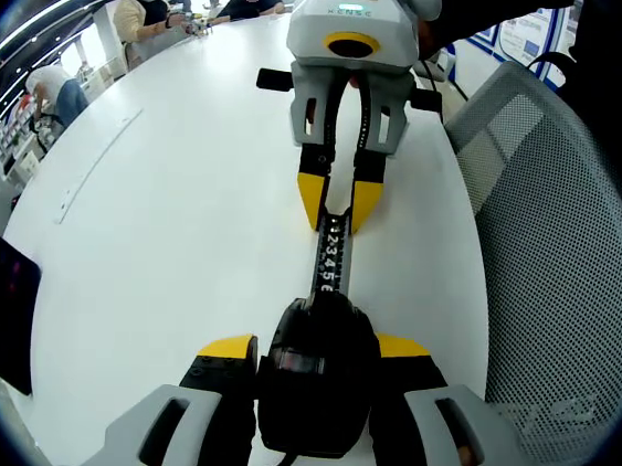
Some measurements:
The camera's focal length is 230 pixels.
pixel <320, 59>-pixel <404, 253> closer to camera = pixel <320, 59>
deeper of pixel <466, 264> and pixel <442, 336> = pixel <466, 264>
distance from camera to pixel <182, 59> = 56 centimeters
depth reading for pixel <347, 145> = 26 centimeters
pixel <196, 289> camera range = 18 centimeters
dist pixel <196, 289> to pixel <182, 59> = 85 centimeters
